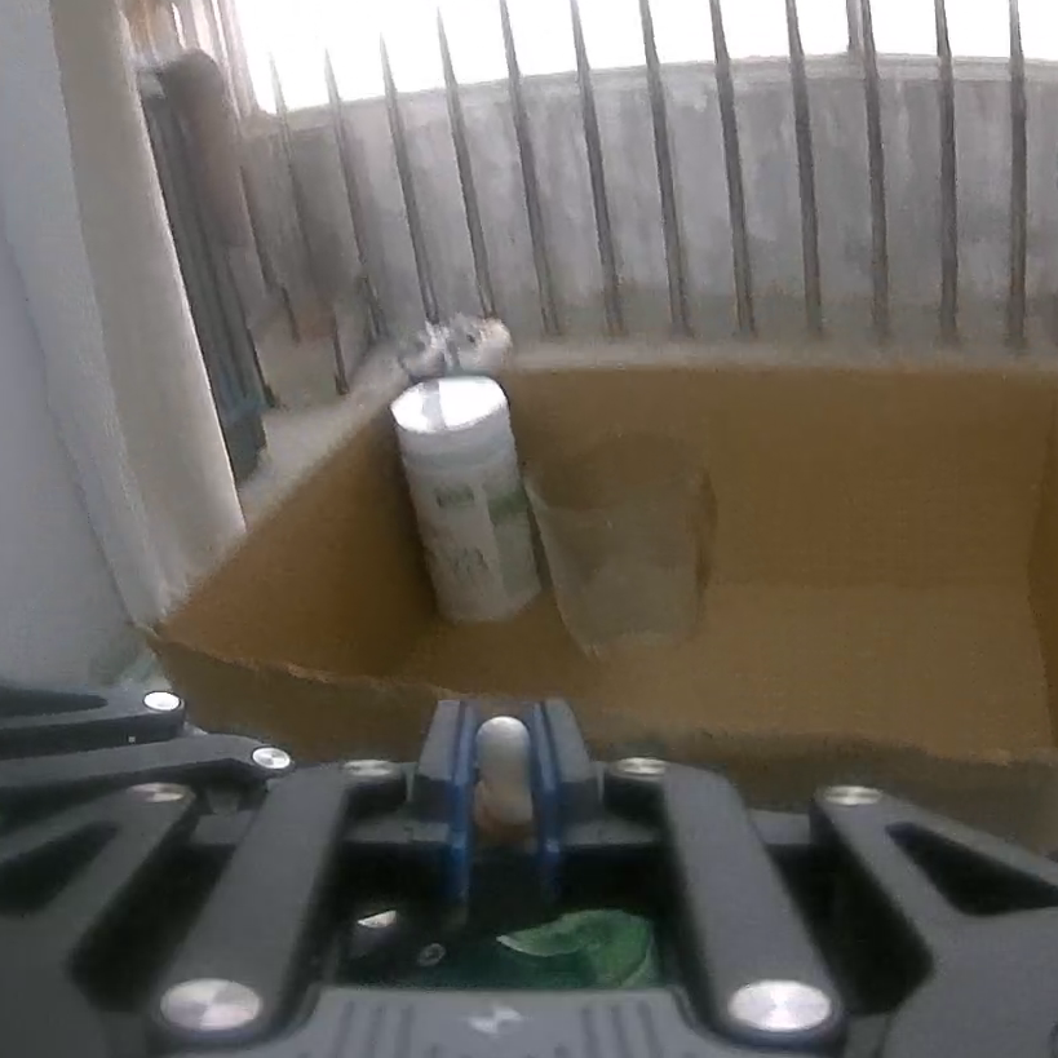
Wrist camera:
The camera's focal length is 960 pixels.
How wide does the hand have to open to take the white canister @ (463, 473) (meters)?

0.051 m

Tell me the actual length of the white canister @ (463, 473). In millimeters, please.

121 mm

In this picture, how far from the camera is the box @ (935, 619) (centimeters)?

41.9 cm

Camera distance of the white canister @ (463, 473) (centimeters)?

43.0 cm

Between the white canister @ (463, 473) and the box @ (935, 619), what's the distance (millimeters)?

232 mm

